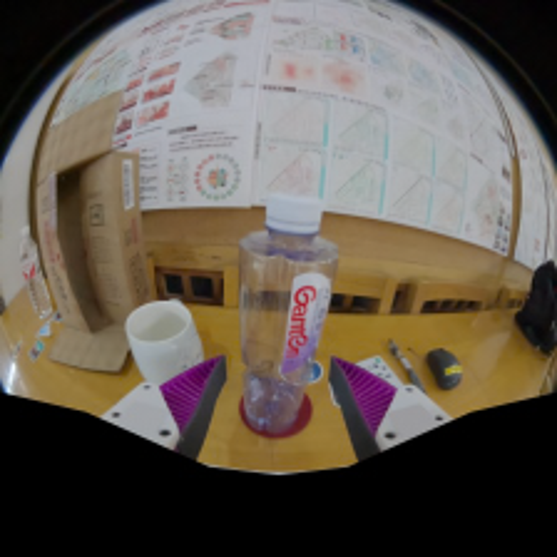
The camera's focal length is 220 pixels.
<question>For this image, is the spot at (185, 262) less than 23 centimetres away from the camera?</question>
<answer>no</answer>
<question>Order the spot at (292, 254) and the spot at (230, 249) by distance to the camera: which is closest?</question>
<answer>spot at (292, 254)</answer>
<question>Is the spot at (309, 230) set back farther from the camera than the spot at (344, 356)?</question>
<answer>no</answer>
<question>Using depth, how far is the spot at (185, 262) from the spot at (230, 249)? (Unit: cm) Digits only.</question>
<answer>11.1</answer>
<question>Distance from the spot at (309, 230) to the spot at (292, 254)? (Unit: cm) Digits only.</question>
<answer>1.8</answer>
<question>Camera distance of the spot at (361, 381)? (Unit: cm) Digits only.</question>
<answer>11.1</answer>
